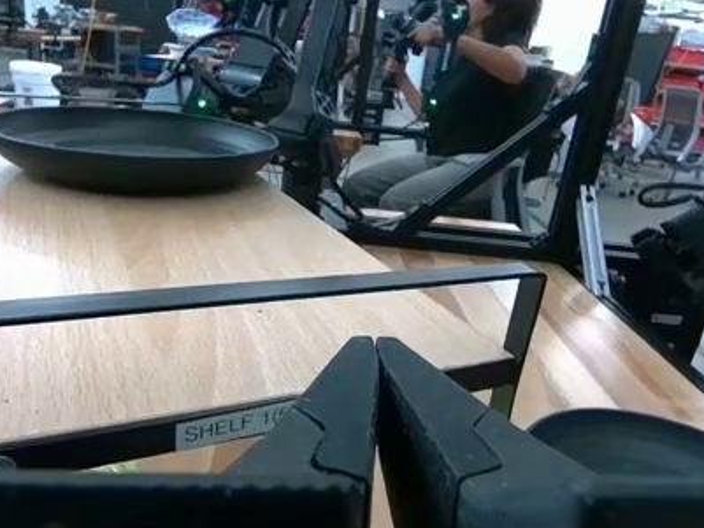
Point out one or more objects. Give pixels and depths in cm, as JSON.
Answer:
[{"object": "dark plate", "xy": [641, 444], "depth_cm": 40.0}]

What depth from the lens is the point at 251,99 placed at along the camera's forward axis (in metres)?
0.594

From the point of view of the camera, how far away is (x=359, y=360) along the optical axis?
91 millimetres

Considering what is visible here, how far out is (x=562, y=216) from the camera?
0.822 meters

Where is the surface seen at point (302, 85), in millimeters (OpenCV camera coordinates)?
(-61, -220, 696)

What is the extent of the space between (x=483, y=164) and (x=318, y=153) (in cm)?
23.7

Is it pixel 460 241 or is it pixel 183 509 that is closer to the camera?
pixel 183 509

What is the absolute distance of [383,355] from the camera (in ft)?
0.312

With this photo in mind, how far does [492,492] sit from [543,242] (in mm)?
834

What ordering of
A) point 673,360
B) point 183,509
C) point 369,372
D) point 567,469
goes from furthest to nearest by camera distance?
1. point 673,360
2. point 369,372
3. point 567,469
4. point 183,509

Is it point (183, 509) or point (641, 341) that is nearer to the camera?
point (183, 509)

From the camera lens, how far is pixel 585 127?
777 millimetres

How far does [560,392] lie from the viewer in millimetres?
498

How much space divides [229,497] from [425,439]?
4.0 centimetres

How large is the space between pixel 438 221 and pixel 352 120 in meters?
1.319

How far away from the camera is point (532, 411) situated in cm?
46.4

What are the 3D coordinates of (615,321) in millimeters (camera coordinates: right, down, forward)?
(304, 67, 668)

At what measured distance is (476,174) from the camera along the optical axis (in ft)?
2.617
